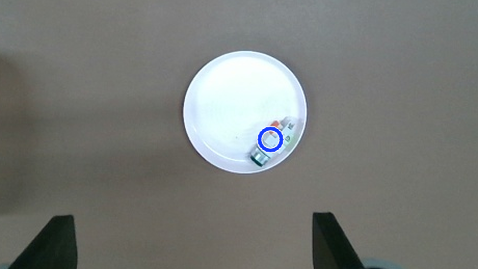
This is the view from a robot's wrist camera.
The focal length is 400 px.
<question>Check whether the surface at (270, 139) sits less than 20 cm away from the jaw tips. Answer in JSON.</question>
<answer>{"answer": false}</answer>
